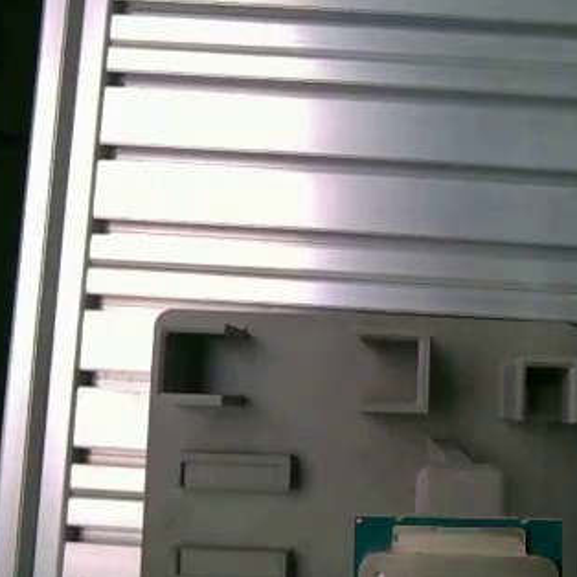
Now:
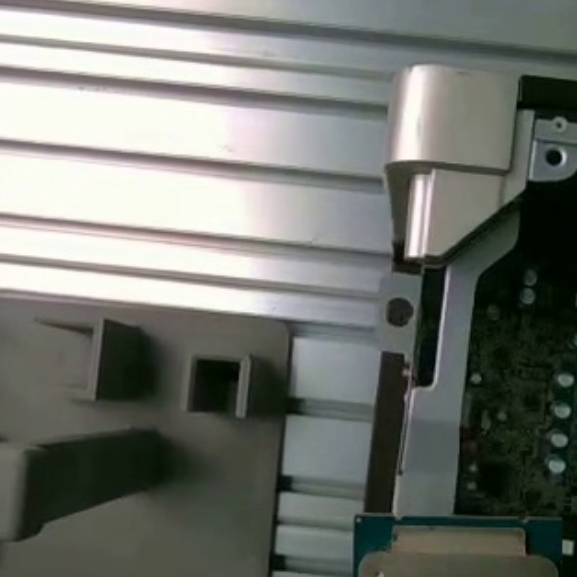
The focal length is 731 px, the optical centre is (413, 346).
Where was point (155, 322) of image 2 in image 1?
[446, 331]
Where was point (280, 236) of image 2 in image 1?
[566, 240]
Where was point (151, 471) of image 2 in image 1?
hidden
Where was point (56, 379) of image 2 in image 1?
[354, 393]
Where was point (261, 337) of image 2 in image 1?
[557, 341]
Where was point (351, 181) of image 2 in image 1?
out of view
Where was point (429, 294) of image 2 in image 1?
out of view
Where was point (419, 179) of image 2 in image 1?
out of view
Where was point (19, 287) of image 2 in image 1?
[304, 302]
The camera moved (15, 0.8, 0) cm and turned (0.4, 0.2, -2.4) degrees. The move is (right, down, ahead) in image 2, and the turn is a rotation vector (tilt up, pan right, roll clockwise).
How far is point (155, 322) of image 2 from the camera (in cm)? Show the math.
In image 1: (446, 331)
Lens distortion: small
Corrected for the turn = (446, 331) rotated by (-0.4, -0.2, 2.4) degrees = (444, 337)
Parallax in x = 444 - 155 = 289 px
Pixels from centre = 444 - 413 = 31 px
Depth = (focal length * move right - pixels from centre * move ahead) / parallax = (731 * 15 - 31 * 0) / 289 = (10965 - 0) / 289 = 10965 / 289 = 37.9 cm
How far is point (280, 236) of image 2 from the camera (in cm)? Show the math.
In image 1: (566, 240)
Lens distortion: small
Corrected for the turn = (566, 240) rotated by (-0.4, -0.2, 2.4) degrees = (567, 252)
Parallax in x = 567 - 280 = 287 px
Pixels from centre = 567 - 413 = 154 px
Depth = (focal length * move right - pixels from centre * move ahead) / parallax = (731 * 15 - 154 * 0) / 287 = (10965 - 0) / 287 = 10965 / 287 = 38.2 cm
